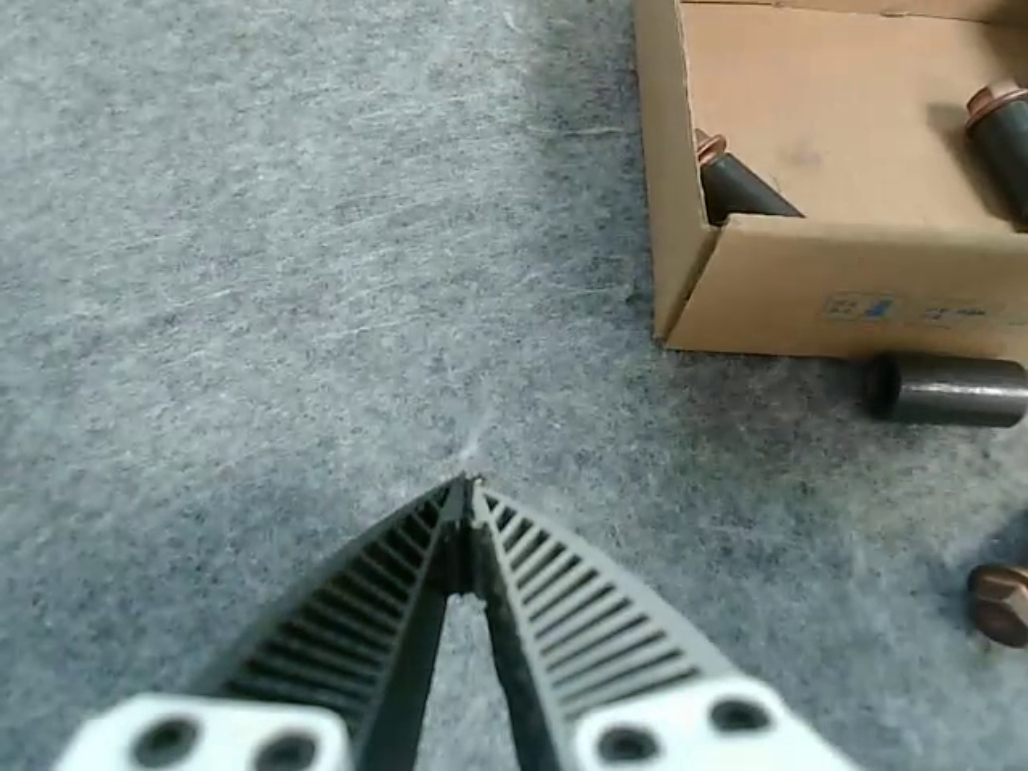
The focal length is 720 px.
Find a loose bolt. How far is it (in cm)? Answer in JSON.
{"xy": [999, 604], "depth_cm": 16.3}
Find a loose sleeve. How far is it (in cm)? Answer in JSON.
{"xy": [943, 391], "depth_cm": 18.1}
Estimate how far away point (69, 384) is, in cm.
19.1
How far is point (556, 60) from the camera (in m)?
0.25
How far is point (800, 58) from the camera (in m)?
0.25
